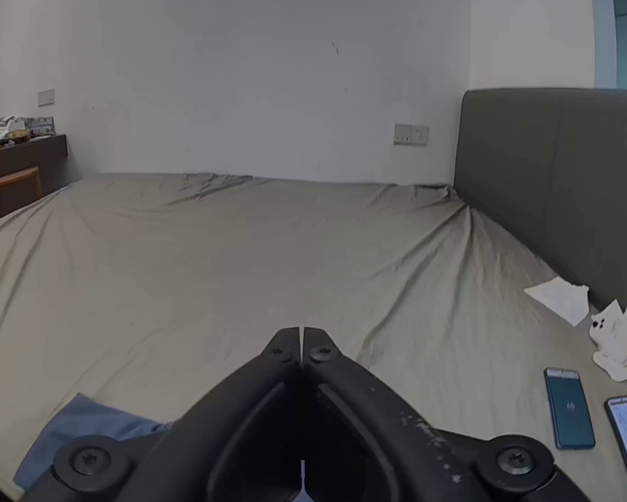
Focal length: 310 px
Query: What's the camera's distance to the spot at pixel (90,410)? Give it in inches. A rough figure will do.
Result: The spot at pixel (90,410) sits about 13in away.
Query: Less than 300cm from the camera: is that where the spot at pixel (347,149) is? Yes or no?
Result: yes
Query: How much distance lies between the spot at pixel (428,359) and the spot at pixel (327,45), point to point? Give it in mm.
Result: Around 1329mm, point to point.
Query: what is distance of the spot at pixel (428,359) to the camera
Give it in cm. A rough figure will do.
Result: The depth is 48cm.
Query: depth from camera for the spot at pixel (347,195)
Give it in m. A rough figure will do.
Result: 1.28m.
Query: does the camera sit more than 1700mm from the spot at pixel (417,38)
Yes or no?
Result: no
